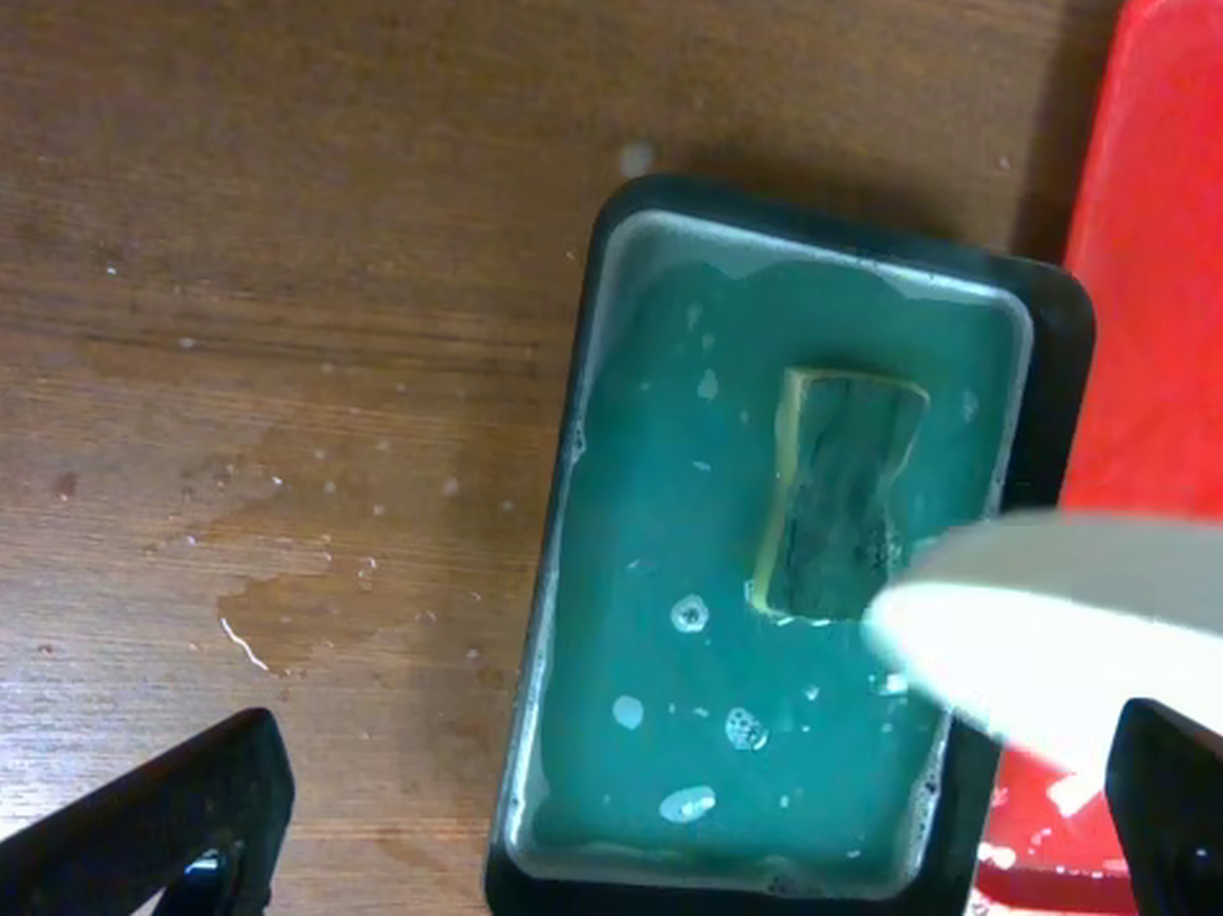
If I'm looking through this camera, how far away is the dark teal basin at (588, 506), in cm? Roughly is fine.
roughly 31 cm

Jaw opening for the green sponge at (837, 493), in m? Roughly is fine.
roughly 0.04 m

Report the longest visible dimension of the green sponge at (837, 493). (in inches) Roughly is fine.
roughly 4 in

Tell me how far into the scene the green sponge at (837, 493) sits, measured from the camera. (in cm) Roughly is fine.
roughly 32 cm

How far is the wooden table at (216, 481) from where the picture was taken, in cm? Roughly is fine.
roughly 30 cm

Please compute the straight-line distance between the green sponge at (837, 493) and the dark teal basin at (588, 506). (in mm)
roughly 94 mm

